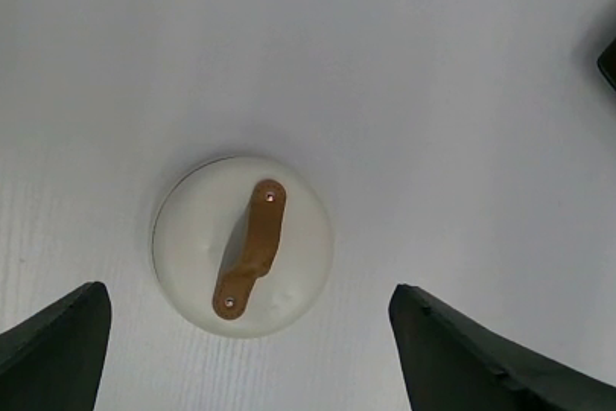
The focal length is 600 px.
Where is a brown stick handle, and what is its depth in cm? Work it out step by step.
Position in the image: (268, 200)
Edge pixels: (227, 318), (279, 185)
Apparent size = sqrt((279 - 227)^2 + (318 - 185)^2) = 143 px
True size ≈ 8.1 cm
Distance = focal length * true size / apparent size = 600 * 8.1 / 143 = 34.0 cm
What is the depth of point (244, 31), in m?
0.351
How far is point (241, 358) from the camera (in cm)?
36.6
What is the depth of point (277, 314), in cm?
34.9
